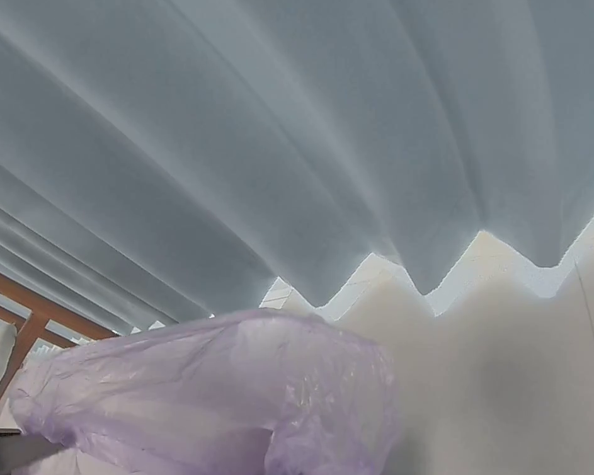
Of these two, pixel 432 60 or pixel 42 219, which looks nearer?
pixel 432 60

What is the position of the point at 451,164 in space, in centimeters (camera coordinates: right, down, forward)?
(18.0, -9.0, 37.1)

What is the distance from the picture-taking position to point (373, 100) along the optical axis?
300 millimetres

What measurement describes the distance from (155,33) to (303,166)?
24.4cm

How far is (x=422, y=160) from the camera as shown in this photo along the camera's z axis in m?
0.35

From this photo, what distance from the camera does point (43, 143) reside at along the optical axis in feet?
1.29

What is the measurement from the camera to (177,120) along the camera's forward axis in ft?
1.20

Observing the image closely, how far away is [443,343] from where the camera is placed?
1.406 feet

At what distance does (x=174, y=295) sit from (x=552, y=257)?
70.3cm

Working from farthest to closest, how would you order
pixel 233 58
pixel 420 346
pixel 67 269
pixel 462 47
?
pixel 67 269
pixel 420 346
pixel 233 58
pixel 462 47

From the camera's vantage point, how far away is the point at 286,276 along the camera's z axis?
539 millimetres

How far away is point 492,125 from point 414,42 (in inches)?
4.29

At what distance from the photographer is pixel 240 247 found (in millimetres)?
617

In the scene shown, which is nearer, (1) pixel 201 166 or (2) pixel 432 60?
(2) pixel 432 60

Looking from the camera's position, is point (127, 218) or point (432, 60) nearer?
point (432, 60)

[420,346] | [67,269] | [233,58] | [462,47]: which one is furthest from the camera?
[67,269]

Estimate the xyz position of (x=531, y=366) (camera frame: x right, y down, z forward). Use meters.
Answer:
(0.295, 0.143, 0.336)

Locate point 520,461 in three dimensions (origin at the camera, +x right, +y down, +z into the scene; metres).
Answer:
(0.262, 0.235, 0.273)

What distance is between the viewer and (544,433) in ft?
0.91

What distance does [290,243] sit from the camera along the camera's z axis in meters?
0.50

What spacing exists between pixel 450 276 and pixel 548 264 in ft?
0.49

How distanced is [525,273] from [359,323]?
0.889 ft

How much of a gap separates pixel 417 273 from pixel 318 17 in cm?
33.4
